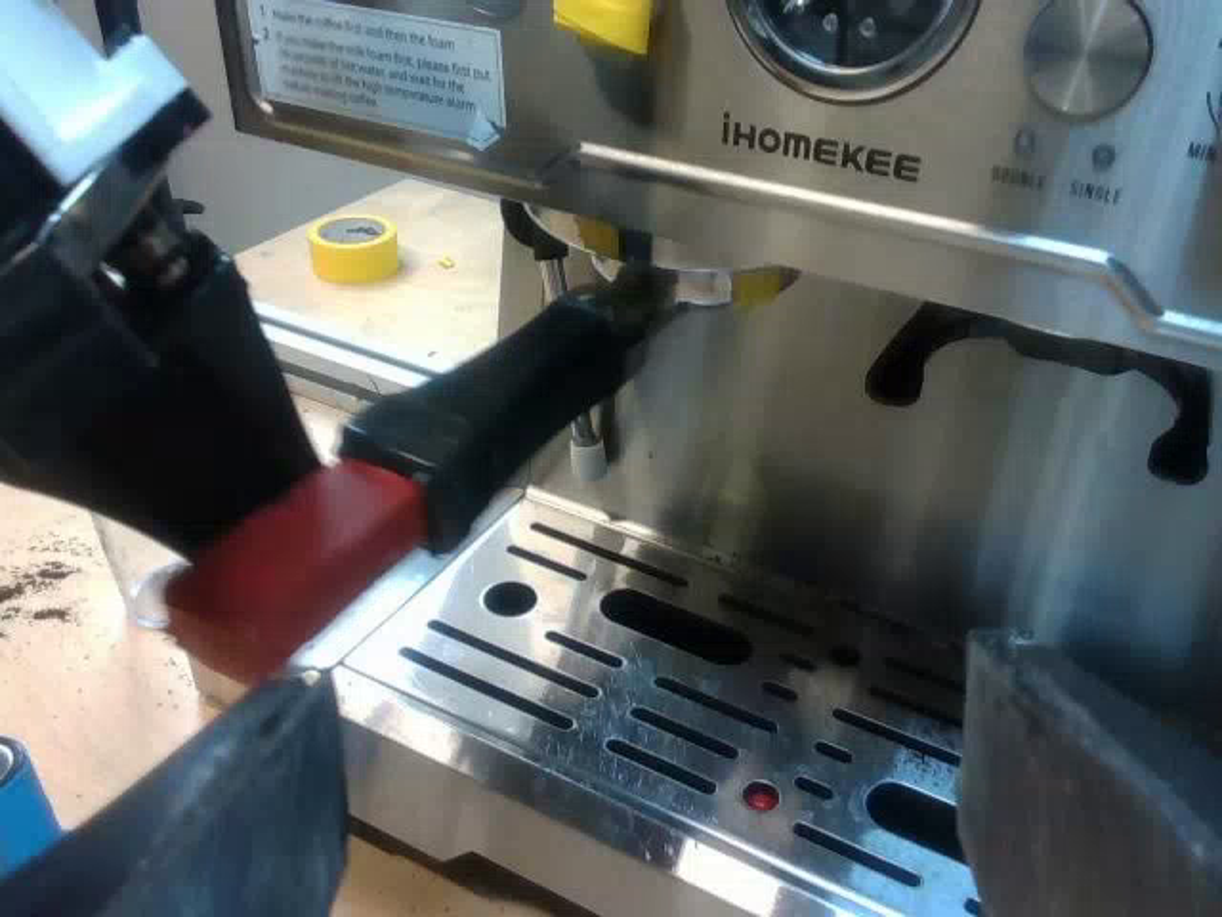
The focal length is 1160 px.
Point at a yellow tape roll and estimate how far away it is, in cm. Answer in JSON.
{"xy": [352, 245], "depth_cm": 72.3}
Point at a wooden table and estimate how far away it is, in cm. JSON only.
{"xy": [451, 213], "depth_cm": 83.3}
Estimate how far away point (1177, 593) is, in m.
0.348
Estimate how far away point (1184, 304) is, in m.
0.209
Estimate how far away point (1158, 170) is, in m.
0.199
